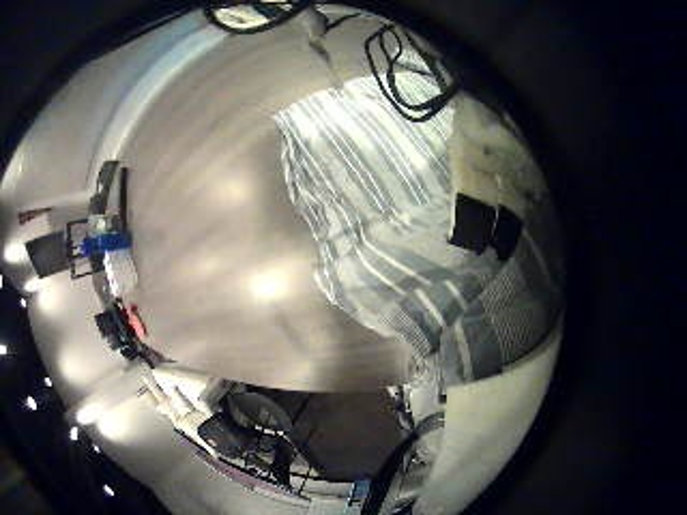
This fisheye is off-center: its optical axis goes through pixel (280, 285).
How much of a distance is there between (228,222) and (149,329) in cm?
72.8

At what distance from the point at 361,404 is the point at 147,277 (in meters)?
1.451

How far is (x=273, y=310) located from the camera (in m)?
0.303

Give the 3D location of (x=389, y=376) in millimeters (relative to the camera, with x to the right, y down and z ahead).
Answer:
(210, 174, 242)

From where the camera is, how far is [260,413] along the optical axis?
3.384 ft

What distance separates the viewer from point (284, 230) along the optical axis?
25.3cm

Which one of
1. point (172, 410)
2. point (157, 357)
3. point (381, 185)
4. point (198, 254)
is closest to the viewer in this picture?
point (381, 185)

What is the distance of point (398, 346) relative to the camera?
224 mm

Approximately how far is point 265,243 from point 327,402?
139.5 cm

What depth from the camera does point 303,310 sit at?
277 millimetres

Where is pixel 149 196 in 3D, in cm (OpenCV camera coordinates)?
(-42.9, -29.5, 39.1)

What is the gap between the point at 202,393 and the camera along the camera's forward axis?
1.122 m

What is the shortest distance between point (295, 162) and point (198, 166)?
237mm

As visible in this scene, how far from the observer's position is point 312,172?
0.201m

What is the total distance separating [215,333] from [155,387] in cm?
306.5

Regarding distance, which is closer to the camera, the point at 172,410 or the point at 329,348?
the point at 329,348

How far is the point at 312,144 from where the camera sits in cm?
18.4

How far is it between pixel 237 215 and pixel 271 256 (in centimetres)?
10.3

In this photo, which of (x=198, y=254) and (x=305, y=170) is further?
(x=198, y=254)

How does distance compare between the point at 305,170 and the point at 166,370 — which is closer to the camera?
the point at 305,170

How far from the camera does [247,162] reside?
0.793 ft

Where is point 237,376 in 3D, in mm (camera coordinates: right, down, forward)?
(-121, 263, 417)

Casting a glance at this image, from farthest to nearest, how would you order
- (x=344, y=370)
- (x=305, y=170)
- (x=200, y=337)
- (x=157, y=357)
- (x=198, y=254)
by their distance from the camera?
1. (x=157, y=357)
2. (x=200, y=337)
3. (x=198, y=254)
4. (x=344, y=370)
5. (x=305, y=170)
